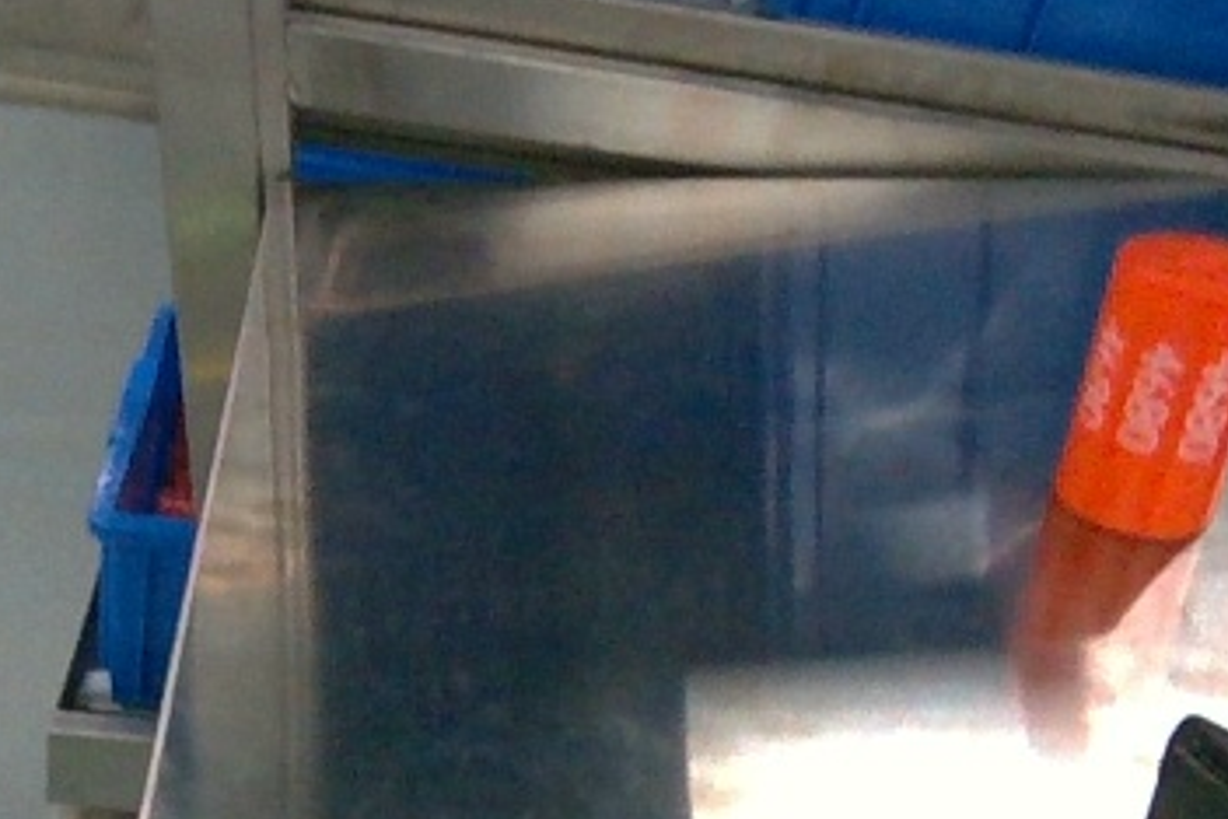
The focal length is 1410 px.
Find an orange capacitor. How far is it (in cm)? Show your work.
Position in the image: (1191, 309)
Edges: (1118, 531), (1215, 239)
Span in pixels = √((1215 - 1118)² + (531 - 239)²) = 308 px
True span ≈ 9.2 cm
Depth = focal length · true span / span in pixels = 1410 · 9.2 / 308 = 42.1 cm
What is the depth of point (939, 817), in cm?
33.0
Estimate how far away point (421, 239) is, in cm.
64.7
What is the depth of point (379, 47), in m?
0.695
